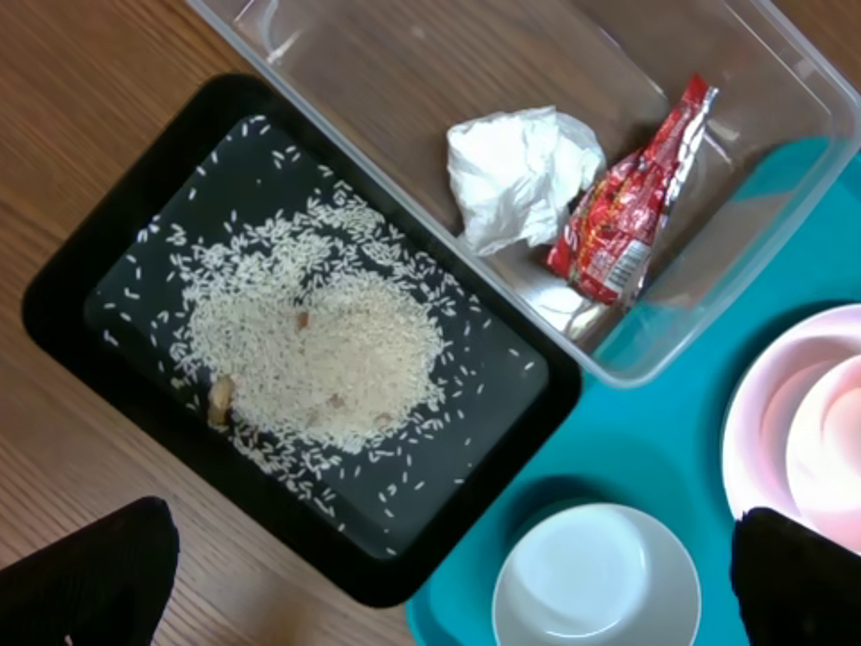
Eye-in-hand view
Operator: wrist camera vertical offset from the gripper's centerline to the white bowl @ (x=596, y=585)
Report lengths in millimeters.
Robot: 241 down
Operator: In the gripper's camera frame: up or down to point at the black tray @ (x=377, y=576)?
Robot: down
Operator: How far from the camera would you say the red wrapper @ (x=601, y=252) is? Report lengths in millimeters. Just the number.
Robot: 345
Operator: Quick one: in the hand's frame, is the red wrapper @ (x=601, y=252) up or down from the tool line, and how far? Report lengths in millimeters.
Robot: 41 down
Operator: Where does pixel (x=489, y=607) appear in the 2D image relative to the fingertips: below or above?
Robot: below
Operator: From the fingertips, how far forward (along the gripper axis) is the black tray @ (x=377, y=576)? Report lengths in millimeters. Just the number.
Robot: 182
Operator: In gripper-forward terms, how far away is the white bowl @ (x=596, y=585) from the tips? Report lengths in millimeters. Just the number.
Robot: 189
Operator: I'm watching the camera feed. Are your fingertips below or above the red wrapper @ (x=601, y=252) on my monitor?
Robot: below
